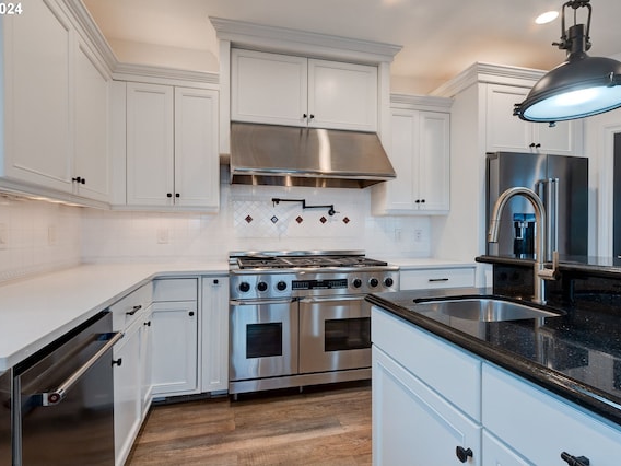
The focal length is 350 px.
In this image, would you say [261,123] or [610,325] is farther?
[261,123]

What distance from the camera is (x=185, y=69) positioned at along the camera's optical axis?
9.41 ft

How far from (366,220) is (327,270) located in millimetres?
971

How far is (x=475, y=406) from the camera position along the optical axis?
843 mm

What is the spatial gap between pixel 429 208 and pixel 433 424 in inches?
97.9

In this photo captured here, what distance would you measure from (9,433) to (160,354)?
1552mm

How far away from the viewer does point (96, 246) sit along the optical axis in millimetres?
2847

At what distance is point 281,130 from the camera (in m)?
2.80

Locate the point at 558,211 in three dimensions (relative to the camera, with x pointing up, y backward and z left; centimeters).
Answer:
(18, -285, -206)

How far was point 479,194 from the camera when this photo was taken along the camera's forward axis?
2885 mm

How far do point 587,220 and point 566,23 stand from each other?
1.59 metres

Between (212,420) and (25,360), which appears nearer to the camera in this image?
(25,360)

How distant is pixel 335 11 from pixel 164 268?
85.6 inches

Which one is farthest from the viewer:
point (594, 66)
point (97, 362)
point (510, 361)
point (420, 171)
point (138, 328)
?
point (420, 171)

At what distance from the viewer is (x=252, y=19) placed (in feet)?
8.47

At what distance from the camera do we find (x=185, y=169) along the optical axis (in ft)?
8.93

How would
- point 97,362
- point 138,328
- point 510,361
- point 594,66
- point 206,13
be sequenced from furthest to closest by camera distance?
point 206,13 > point 138,328 > point 97,362 > point 594,66 > point 510,361

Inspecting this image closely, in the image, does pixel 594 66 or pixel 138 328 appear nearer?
pixel 594 66

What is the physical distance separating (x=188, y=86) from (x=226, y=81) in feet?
0.98

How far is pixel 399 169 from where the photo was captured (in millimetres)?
3178

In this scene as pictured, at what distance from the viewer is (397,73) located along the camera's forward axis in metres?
3.55

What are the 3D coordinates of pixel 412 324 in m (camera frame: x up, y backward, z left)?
(-0.29, -1.12, -0.33)

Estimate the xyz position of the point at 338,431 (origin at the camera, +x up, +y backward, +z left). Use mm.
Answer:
(-1201, -2122, -171)
